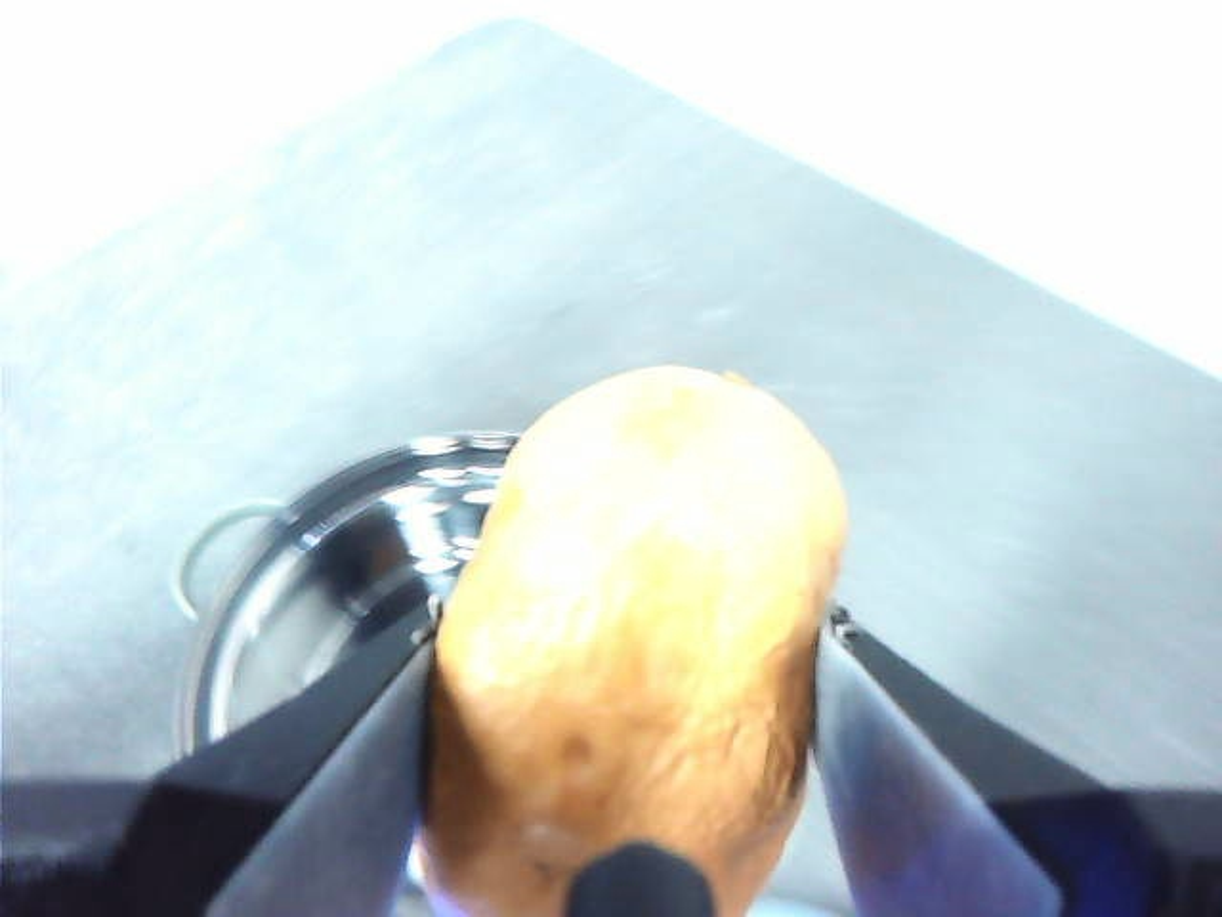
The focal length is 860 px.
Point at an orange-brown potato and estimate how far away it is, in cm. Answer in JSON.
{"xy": [625, 640], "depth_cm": 11.9}
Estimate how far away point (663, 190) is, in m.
0.719
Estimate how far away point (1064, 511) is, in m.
0.556
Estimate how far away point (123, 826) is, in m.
0.068
